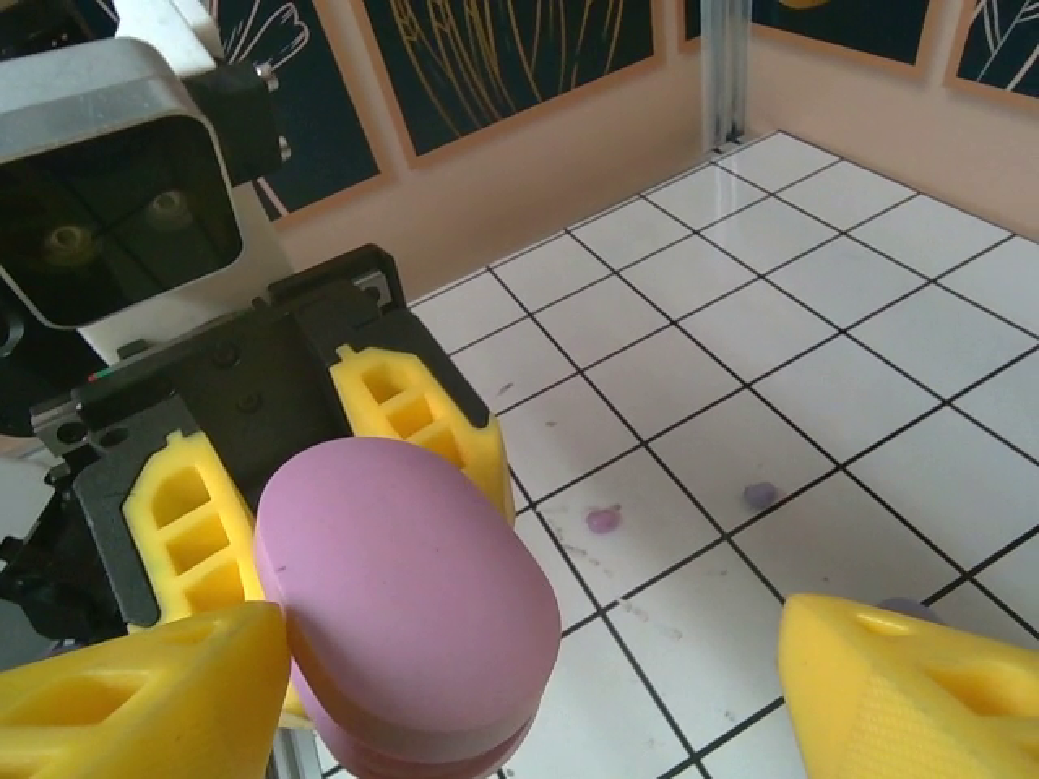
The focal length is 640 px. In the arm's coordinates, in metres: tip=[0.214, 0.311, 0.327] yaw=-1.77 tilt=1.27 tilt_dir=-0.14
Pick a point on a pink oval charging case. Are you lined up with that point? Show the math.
Pink oval charging case: at (416, 601)
Spot straight below the gripper: (537, 642)
Error right in the picture ≈ -0.017 m
Error up in the picture ≈ 0.005 m
Picture right, in the arm's axes = (cos(yaw), sin(yaw)) = (cos(-1.77), sin(-1.77)) = (-0.198, -0.980)
Picture up, in the arm's axes = (-sin(yaw), cos(yaw)) = (0.980, -0.198)
Move = error right * picture right + error up * picture up = -0.017 * (-0.198, -0.980) + 0.005 * (0.980, -0.198) = (0.008, 0.016) m
Goal = tip + move = (0.214, 0.311) + (0.008, 0.016) = (0.222, 0.327) m
Distance to move = sqrt(0.008^2 + 0.016^2) = 0.018 m
Lined up (within 0.02 m)? 0.018 < 0.02, so yes
